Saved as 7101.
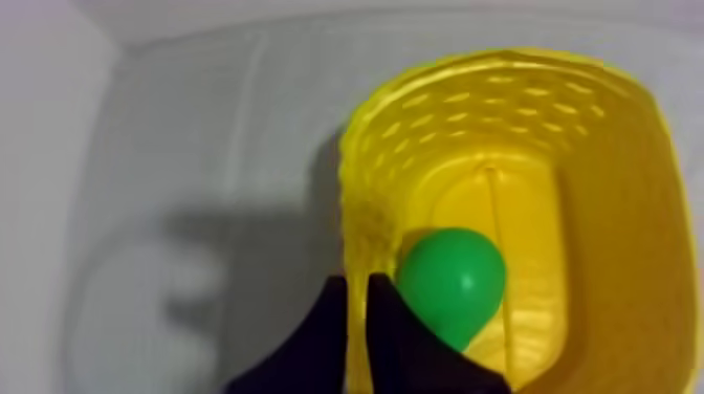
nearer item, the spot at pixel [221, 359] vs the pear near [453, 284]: pear near [453, 284]
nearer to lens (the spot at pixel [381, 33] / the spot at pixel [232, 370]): spot at pixel [232, 370]
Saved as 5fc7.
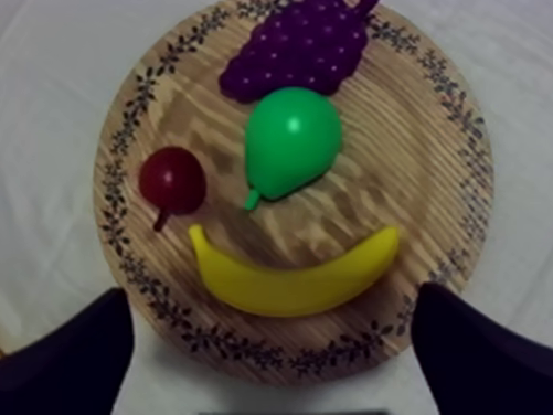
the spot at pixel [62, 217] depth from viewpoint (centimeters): 36.6
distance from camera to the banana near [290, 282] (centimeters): 29.8
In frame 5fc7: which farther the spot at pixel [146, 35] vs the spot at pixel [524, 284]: spot at pixel [146, 35]
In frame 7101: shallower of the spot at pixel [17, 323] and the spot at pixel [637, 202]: spot at pixel [637, 202]
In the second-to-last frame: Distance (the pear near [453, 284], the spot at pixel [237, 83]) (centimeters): 27.9
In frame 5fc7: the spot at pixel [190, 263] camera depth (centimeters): 33.7
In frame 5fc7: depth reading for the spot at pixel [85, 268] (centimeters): 35.7
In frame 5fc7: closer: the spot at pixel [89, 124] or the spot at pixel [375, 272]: spot at pixel [375, 272]
